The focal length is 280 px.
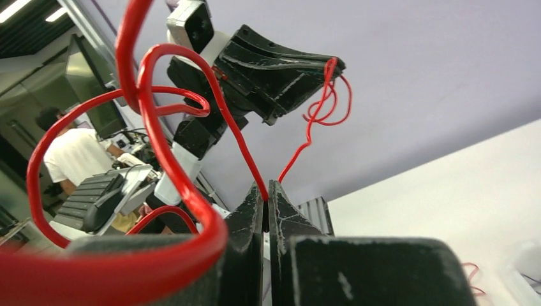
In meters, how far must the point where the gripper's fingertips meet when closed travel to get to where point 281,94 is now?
0.165

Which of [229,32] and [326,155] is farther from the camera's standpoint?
[326,155]

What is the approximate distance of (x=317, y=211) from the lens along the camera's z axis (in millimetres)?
814

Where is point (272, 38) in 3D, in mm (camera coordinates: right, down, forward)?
(9, -284, 676)

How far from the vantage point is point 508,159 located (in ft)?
2.071

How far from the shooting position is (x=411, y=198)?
67.9cm

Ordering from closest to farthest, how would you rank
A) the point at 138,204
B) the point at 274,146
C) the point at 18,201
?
the point at 138,204 < the point at 274,146 < the point at 18,201

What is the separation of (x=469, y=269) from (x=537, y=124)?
18.07 inches

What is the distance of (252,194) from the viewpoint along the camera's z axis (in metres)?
0.118

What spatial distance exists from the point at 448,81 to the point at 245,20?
535 millimetres

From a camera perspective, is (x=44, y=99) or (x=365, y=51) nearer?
(x=365, y=51)

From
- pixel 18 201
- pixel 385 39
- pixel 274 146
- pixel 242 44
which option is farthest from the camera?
pixel 18 201

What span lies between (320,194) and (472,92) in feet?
1.607

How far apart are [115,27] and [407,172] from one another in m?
0.853

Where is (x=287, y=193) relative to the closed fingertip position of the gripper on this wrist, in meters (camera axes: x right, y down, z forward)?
(0.059, 0.108, 0.724)

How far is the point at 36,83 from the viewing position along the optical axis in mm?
3994

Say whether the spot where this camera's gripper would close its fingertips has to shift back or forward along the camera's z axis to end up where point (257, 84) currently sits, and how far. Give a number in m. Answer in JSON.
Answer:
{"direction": "forward", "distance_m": 0.141}

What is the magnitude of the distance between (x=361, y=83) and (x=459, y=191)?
34.4 cm

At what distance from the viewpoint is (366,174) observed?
0.827 metres

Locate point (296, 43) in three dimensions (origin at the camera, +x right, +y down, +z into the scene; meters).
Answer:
(0.067, -0.273, 0.677)

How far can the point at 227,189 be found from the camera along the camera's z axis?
870mm

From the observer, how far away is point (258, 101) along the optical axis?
1.034 ft

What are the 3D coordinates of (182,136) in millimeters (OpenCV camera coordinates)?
(-135, -27, 428)

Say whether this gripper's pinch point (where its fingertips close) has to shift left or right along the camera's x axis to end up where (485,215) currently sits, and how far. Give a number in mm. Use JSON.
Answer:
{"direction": "right", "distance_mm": 436}

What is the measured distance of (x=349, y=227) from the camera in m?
0.702

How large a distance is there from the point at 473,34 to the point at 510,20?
0.077m

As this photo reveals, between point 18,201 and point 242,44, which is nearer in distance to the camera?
point 242,44
